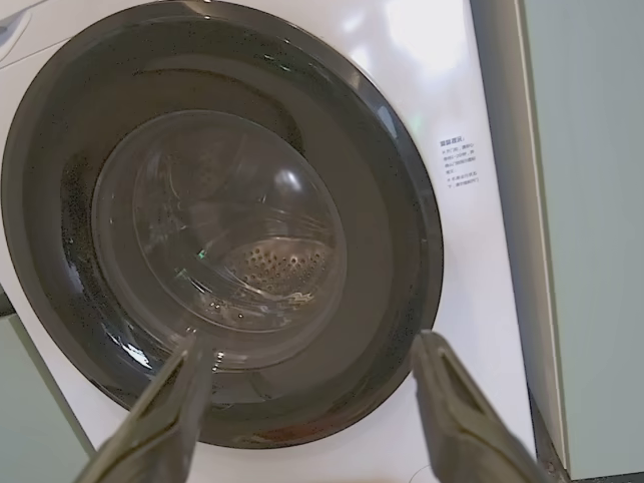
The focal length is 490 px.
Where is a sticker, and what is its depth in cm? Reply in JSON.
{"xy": [457, 149], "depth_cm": 46.0}
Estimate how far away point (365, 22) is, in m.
0.429
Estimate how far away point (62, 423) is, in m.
0.708
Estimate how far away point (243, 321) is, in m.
0.599
